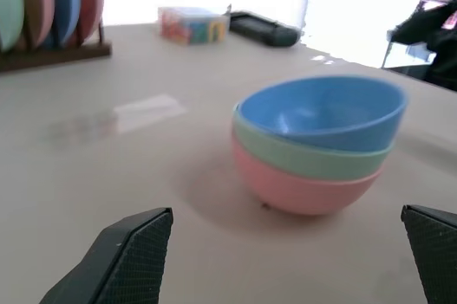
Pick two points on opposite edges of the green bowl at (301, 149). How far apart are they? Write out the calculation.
True span ≈ 11.1 cm
Edges: (235, 134), (378, 168)
Span in the image = sqrt((378 - 235)^2 + (168 - 134)^2) = 147 px
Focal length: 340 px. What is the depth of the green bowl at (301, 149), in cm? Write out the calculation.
Depth = focal length * true span / span in the image = 340 * 11.1 / 147 = 25.7 cm
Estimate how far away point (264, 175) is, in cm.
25.8
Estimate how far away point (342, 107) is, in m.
0.33
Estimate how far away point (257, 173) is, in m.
0.26
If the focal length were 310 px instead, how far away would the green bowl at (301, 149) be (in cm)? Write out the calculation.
Depth = focal length * true span / span in the image = 310 * 11.1 / 147 = 23.4 cm
